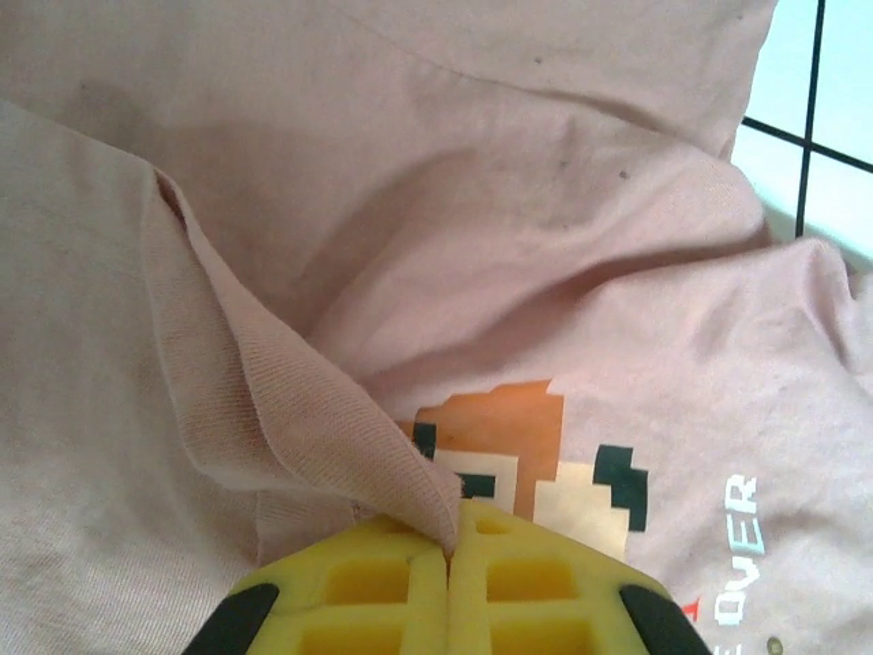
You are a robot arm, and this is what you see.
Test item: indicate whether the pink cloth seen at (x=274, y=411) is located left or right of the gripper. left
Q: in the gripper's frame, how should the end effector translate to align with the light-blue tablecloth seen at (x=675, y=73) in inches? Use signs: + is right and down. no light-blue tablecloth in view
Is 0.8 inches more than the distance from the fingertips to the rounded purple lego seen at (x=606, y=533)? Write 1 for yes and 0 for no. not in this picture
